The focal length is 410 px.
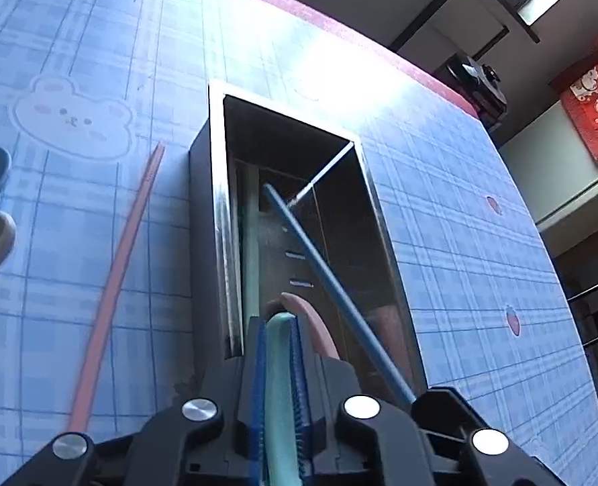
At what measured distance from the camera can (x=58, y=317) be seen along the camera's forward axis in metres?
0.132

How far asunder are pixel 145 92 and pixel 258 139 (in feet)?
0.236

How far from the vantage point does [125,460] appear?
0.210ft

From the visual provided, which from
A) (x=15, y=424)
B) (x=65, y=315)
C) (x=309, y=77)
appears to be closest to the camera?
(x=15, y=424)

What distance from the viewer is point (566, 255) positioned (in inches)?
73.03

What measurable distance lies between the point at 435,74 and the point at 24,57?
4.265ft

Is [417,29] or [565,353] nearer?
[565,353]

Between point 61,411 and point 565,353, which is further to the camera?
point 565,353

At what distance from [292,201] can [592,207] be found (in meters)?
1.749

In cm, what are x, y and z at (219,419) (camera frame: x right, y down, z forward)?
(-1.6, 3.6, 7.8)

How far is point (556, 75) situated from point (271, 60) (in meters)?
1.845

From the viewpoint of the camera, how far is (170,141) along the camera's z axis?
20.6 centimetres

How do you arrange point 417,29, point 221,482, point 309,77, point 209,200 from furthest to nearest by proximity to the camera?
point 417,29, point 309,77, point 209,200, point 221,482

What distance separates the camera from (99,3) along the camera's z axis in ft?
0.739

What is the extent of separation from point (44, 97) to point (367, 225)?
0.178m

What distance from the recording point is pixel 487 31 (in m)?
1.314

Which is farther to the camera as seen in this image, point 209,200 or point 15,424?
point 209,200

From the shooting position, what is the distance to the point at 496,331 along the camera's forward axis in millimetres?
309

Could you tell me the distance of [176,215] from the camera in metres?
0.186

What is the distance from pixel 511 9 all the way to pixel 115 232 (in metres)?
1.633

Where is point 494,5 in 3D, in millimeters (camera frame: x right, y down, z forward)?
(733, -856, 1210)

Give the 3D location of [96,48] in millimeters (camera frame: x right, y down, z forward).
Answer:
(-119, -115, 205)

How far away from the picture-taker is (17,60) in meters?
0.167
